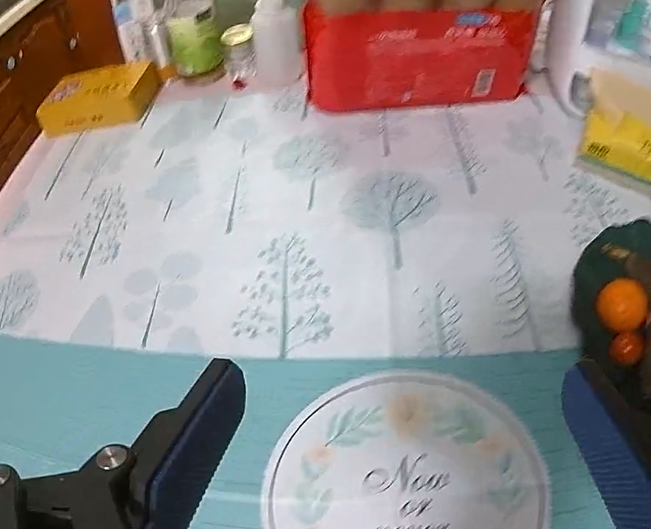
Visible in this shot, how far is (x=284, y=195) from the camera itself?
18.03 inches

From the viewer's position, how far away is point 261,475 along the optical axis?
29.6 cm

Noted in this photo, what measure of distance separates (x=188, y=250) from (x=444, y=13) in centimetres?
35.7

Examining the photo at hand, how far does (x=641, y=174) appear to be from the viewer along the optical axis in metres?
0.406

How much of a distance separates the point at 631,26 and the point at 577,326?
0.433 meters

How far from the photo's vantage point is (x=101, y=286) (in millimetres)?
408

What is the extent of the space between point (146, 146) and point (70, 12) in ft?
1.204

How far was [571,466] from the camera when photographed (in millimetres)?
271

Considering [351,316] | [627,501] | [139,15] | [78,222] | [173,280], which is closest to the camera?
[627,501]

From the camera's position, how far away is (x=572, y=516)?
0.813 feet

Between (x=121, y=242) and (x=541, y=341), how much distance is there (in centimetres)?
41.1

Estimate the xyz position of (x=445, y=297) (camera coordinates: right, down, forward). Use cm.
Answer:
(10.0, 2.9, 37.0)

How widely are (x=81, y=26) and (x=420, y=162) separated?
0.630 metres

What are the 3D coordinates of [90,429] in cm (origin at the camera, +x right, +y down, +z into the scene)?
(-20.0, 13.6, 32.2)

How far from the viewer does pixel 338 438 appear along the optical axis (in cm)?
30.8

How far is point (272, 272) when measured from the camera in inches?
15.81

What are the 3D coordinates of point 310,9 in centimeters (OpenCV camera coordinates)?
(-2.4, -26.6, 42.1)

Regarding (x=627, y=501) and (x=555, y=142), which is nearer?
(x=627, y=501)

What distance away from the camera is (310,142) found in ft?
1.660

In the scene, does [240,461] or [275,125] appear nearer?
[240,461]

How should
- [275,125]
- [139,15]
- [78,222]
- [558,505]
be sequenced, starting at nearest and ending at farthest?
[558,505]
[78,222]
[275,125]
[139,15]

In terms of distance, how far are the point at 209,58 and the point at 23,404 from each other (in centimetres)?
49.5

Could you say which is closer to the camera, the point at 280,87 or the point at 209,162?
the point at 209,162
